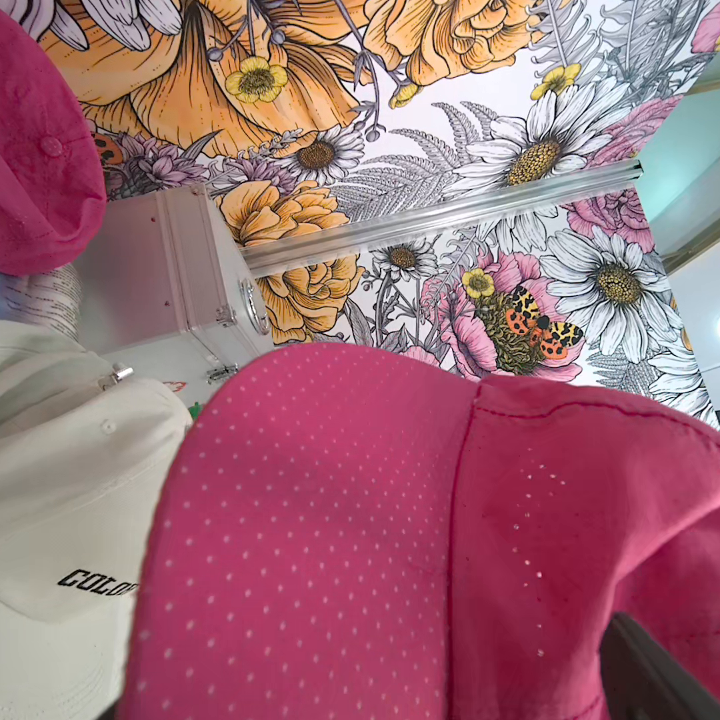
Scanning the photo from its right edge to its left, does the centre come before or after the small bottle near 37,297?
Before
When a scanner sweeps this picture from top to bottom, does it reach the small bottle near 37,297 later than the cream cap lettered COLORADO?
No
